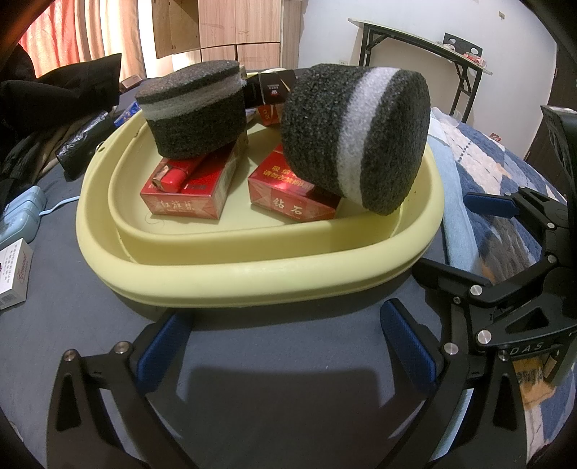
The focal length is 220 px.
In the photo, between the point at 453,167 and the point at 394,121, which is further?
the point at 453,167

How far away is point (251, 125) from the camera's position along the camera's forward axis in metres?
0.204

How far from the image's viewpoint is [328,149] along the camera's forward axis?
7.8 centimetres

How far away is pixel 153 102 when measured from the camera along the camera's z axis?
0.288ft

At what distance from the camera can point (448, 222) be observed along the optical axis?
0.452ft

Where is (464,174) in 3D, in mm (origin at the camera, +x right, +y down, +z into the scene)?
(202, -67, 177)

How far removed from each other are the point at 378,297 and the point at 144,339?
0.128 m

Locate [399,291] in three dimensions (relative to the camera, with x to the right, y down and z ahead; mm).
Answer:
(73, 37, 122)

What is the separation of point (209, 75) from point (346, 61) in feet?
7.072

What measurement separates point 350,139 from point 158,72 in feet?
8.489

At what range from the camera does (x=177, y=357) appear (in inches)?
3.81

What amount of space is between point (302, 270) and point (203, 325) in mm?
74

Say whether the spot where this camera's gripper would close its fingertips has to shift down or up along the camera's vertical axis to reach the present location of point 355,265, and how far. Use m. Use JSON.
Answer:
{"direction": "up", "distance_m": 0.023}

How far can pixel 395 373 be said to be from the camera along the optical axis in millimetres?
92

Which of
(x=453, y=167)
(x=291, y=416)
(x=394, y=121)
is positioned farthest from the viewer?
(x=453, y=167)

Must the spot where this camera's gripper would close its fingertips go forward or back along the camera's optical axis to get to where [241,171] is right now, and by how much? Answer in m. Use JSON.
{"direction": "forward", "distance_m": 0.033}

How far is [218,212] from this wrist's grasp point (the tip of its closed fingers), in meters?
0.064

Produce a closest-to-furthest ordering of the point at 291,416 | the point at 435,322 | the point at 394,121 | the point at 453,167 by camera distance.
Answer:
the point at 394,121 → the point at 291,416 → the point at 435,322 → the point at 453,167

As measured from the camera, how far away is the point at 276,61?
1330 millimetres

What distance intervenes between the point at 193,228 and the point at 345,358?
0.121m

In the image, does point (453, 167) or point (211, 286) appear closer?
point (211, 286)

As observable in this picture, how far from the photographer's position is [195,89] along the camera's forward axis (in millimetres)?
89

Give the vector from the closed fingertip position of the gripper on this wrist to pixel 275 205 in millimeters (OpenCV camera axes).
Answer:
(-6, -52, 3)

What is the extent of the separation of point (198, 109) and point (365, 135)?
8.9cm

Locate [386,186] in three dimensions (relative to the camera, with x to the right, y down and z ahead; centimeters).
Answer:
(4.0, -1.9, 7.9)

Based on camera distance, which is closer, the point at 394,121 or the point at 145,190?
the point at 394,121

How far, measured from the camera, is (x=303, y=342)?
10.6 cm
